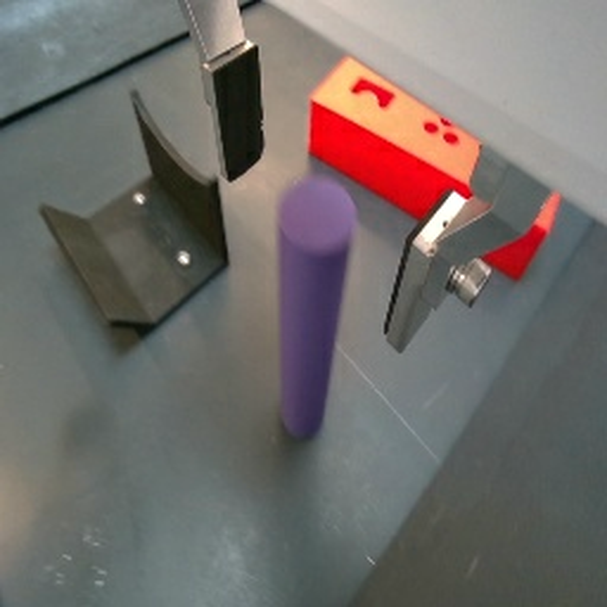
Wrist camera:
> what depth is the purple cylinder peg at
From the viewpoint of this photo, the purple cylinder peg is 15.0 centimeters away.
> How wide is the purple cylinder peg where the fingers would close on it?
The span of the purple cylinder peg from edge to edge is 2.7 centimeters.
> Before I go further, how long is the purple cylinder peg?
The longest measurement of the purple cylinder peg is around 14.1 centimeters.
